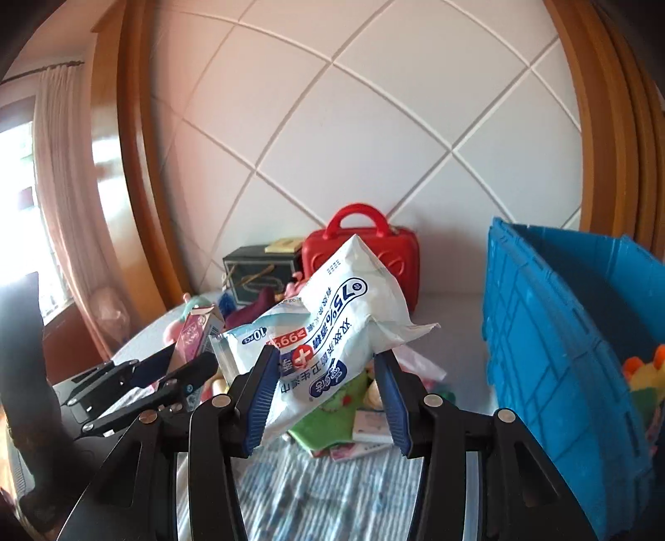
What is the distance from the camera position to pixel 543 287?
19.5 centimetres

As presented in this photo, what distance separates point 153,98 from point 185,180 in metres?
0.439

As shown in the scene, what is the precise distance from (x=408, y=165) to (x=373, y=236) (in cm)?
23.2

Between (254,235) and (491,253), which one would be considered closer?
(491,253)

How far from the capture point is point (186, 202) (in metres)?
0.852

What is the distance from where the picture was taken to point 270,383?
0.328 feet

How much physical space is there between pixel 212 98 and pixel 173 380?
2.943 ft

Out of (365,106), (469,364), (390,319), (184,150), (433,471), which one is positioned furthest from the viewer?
(184,150)

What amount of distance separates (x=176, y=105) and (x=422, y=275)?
3.532 ft

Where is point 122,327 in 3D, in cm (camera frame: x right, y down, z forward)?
(-122.0, 26.1, 114.3)

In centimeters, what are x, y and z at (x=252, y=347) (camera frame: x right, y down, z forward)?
(-4.2, 3.6, 13.5)

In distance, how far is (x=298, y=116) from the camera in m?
0.615

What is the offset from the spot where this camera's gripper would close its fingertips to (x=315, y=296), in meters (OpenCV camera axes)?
(-0.007, -0.030, 0.000)

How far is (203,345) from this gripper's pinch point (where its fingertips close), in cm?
10.3

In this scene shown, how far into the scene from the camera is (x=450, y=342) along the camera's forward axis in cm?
53.3

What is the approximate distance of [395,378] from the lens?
8.8 cm

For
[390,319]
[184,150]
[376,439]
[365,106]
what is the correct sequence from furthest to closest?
[184,150] > [365,106] > [376,439] > [390,319]

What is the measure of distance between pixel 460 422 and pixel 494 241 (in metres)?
0.404

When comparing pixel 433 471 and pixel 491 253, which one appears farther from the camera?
pixel 491 253

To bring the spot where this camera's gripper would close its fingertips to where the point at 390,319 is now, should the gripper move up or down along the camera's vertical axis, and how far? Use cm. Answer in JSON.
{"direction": "up", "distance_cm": 2.2}

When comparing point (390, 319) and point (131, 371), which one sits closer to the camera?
point (390, 319)

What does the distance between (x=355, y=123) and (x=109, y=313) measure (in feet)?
5.094

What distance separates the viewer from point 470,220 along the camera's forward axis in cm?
61.8

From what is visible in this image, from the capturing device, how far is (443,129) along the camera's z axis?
0.527 meters

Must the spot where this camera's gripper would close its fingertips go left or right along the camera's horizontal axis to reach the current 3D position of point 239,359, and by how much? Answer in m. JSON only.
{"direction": "left", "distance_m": 0.053}

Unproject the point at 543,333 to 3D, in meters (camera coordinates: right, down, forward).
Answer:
(0.206, 0.048, 0.177)

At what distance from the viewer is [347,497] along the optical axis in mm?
277
